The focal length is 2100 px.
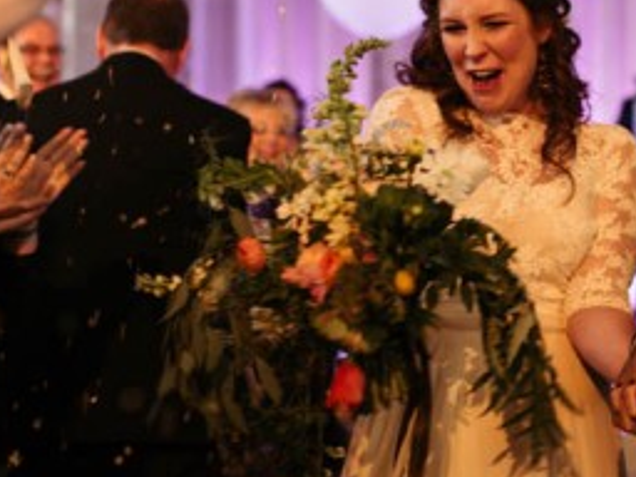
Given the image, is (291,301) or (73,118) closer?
(291,301)

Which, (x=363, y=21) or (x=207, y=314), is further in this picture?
(x=363, y=21)

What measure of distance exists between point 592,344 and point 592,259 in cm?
19

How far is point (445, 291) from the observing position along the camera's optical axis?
376 centimetres

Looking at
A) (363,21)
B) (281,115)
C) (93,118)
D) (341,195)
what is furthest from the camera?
(363,21)

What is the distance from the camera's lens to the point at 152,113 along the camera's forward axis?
17.6 ft

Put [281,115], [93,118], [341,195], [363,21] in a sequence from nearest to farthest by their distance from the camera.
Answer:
1. [341,195]
2. [93,118]
3. [281,115]
4. [363,21]

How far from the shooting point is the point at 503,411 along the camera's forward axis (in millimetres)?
3627

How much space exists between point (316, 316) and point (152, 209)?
6.25 feet

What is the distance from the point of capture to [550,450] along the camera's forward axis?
3.67m

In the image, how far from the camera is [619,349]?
3.72 m

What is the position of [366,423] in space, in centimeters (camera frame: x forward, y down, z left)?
(389, 34, -9)

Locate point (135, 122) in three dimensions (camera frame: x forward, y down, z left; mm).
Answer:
(5346, -293, 461)

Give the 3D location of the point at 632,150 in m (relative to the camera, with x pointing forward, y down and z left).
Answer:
(4.01, -0.17, -0.61)

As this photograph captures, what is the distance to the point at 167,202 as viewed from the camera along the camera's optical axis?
17.4 feet

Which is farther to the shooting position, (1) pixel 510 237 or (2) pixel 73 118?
(2) pixel 73 118

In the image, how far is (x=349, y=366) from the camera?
135 inches

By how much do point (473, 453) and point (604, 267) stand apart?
1.42 feet

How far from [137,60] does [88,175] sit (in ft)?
1.20

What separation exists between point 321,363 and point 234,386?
157 mm

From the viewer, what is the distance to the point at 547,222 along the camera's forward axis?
3889mm

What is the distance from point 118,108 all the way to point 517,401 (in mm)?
2024

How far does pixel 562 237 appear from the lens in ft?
12.8
